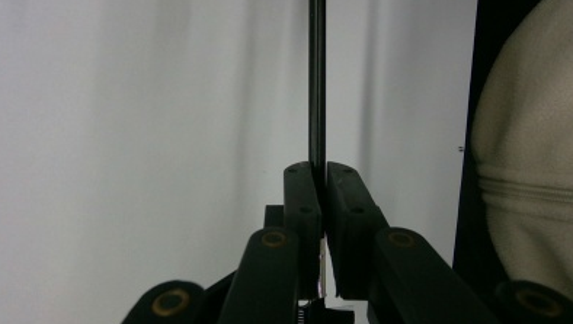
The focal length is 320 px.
farther object (pixel column 544, row 84 | pixel column 57, row 63) ... pixel column 57, row 63
viewer distance to pixel column 86, row 128 ... 20.3 cm
pixel column 86, row 128 / pixel column 57, row 63 distance ... 4.8 cm
viewer distance to pixel column 384, row 263 ... 6.3 cm
pixel column 224, row 236 depth from viewpoint ... 19.1 cm
pixel column 224, row 236 distance from pixel column 544, row 84 ... 20.6 cm
